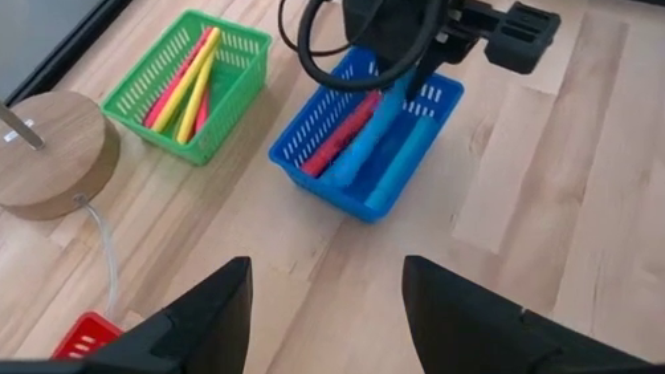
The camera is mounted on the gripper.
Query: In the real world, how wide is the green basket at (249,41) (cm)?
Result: Measured across, the green basket at (249,41) comes to 11.9 cm.
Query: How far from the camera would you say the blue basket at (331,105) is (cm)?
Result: The range from the camera to the blue basket at (331,105) is 42.0 cm.
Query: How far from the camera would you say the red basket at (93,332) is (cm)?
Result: The red basket at (93,332) is at a depth of 32.5 cm.
